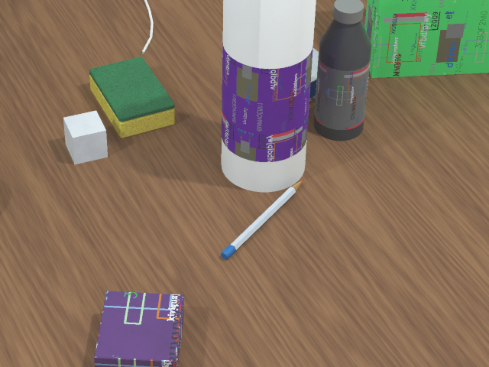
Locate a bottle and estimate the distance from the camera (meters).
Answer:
(342, 74), 1.354 meters

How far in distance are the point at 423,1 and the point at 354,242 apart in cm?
30.9

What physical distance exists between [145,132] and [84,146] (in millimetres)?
82

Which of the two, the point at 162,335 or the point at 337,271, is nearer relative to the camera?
the point at 162,335

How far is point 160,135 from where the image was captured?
1412mm

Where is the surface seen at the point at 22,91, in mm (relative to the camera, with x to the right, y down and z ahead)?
(-248, -103, 1466)

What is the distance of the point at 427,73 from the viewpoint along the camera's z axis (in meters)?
1.502

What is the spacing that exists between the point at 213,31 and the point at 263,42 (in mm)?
347

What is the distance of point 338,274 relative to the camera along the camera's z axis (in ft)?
4.120

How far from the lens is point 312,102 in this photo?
146.2 centimetres

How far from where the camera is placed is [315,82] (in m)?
1.445

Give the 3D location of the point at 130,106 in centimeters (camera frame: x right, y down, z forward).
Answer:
(-12.2, -8.2, 140.3)

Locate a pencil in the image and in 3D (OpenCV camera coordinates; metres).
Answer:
(260, 221), at (0.016, 0.037, 1.299)

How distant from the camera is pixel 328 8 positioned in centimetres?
160.8

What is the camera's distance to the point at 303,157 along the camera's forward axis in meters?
1.352

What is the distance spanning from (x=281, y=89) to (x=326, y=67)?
112 millimetres

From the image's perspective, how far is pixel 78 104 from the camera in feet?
4.759

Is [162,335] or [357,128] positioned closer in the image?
[162,335]
